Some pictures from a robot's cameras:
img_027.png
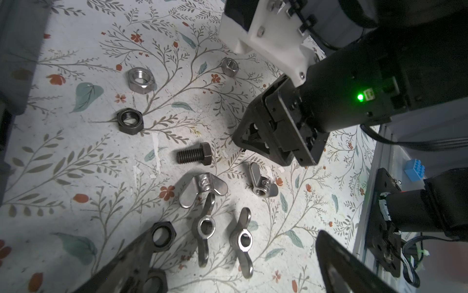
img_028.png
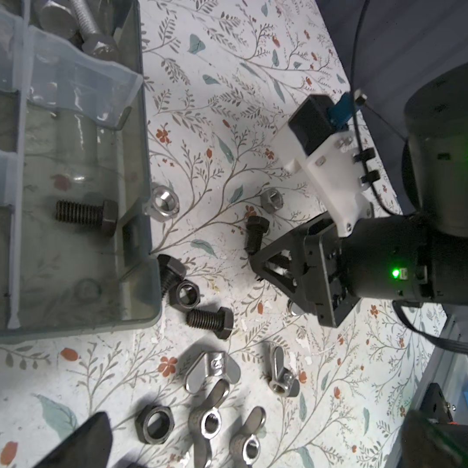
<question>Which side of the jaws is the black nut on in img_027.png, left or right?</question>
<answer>left</answer>
